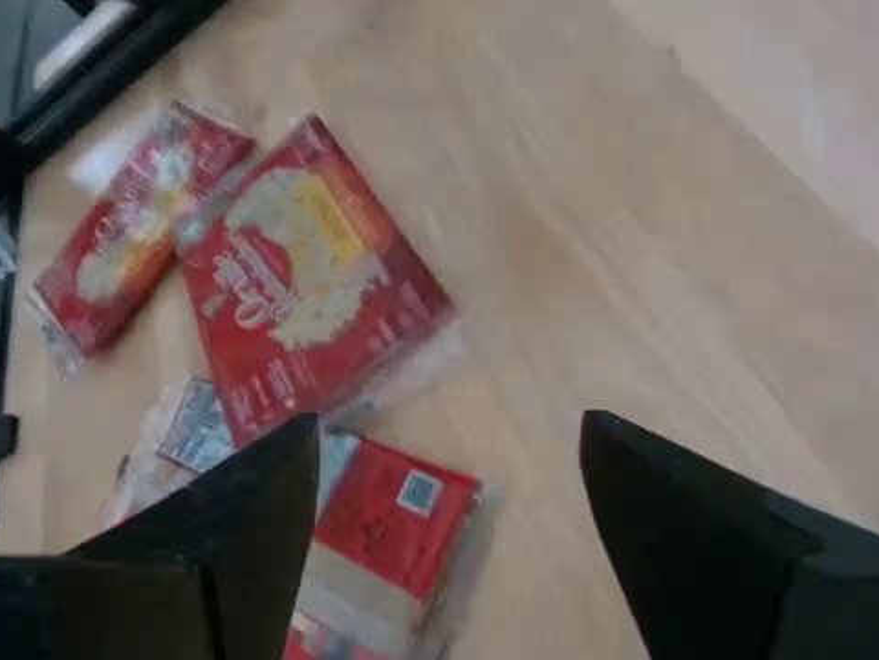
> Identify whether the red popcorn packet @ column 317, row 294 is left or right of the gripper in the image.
left
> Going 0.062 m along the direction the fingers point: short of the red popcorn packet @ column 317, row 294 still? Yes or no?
yes
